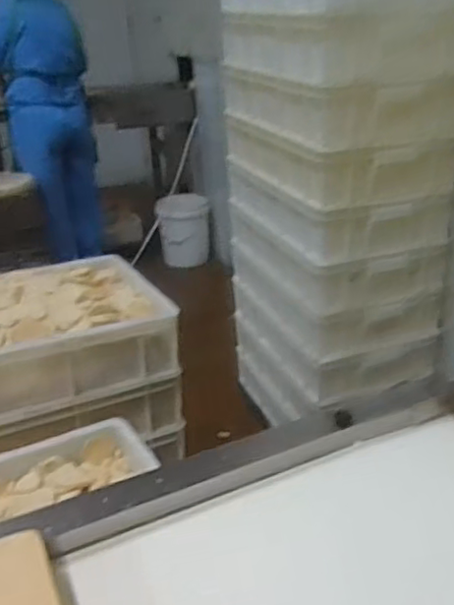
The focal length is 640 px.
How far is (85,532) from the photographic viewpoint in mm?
678

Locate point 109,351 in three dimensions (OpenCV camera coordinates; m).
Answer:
(-0.229, 0.097, 1.270)

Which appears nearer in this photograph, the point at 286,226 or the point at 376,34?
the point at 376,34

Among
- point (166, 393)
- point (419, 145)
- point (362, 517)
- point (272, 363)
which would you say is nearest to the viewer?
point (362, 517)

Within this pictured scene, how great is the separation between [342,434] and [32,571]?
390 millimetres

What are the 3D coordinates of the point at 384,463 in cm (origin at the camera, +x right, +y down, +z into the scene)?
(18.7, 19.2, 74.2)

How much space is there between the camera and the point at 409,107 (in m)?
1.518

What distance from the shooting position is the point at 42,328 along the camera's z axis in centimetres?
131.7

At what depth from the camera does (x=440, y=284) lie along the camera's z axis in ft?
5.774

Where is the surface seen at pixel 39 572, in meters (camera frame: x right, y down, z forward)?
(-0.174, 0.251, 0.597)

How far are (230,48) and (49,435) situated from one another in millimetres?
1205

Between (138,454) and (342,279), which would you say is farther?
(342,279)

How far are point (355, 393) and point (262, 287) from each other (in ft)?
1.510

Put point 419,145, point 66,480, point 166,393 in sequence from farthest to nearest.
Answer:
point 419,145 → point 166,393 → point 66,480

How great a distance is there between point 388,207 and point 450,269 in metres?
0.287

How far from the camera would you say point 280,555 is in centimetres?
65.3

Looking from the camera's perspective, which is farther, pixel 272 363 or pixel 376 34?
pixel 272 363

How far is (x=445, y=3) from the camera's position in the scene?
1.443 metres

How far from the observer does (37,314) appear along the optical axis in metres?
1.338

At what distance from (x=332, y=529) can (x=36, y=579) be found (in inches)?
11.91

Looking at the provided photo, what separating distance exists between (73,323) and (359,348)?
2.569 ft

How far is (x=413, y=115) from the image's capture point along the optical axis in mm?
1534

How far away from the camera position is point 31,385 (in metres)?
1.217
